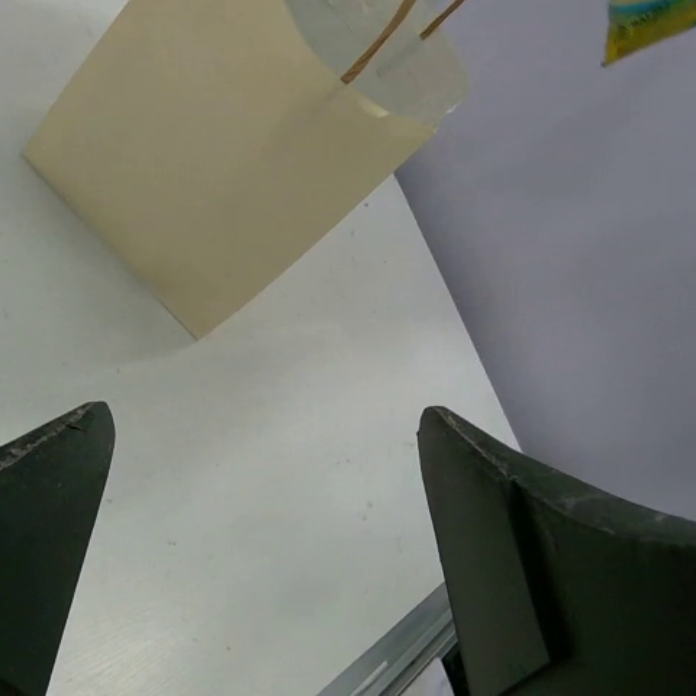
**Question:** Measure how far the paper bag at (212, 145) is from the gripper's fingertips. Tell me briefly.
**Answer:** 25.0 cm, roughly.

**Question:** What lateral offset separates the green-yellow packet from the gripper's fingertips? Tell me briefly.
**Answer:** Just about 15.9 cm to the right.

**Question:** Is the gripper going to be short of the green-yellow packet even after moving 42 cm in the direction it points? Reply YES or NO.
**Answer:** NO

